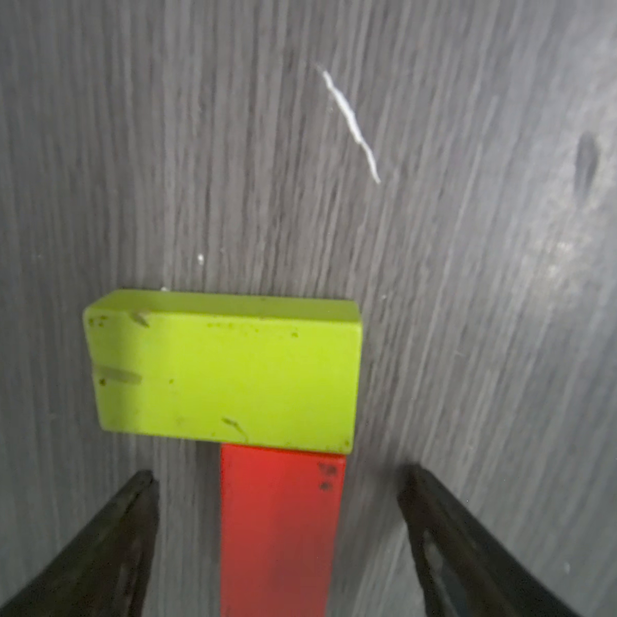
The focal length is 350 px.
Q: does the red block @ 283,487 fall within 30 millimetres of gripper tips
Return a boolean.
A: true
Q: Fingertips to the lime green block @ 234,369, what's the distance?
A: around 0.043 metres
